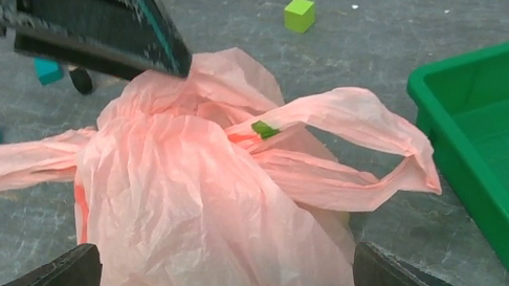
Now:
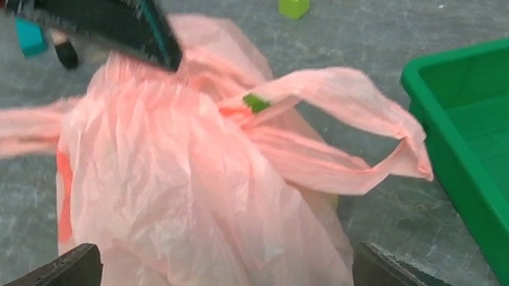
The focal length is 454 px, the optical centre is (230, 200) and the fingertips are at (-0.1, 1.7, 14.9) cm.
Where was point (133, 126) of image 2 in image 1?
[144, 162]
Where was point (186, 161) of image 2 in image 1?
[198, 193]
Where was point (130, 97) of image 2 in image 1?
[140, 132]
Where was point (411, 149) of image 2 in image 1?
[419, 165]
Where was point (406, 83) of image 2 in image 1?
[413, 91]
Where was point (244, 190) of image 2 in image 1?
[256, 216]
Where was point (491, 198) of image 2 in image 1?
[502, 202]
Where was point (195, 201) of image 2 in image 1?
[208, 232]
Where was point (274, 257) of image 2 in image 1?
[290, 280]
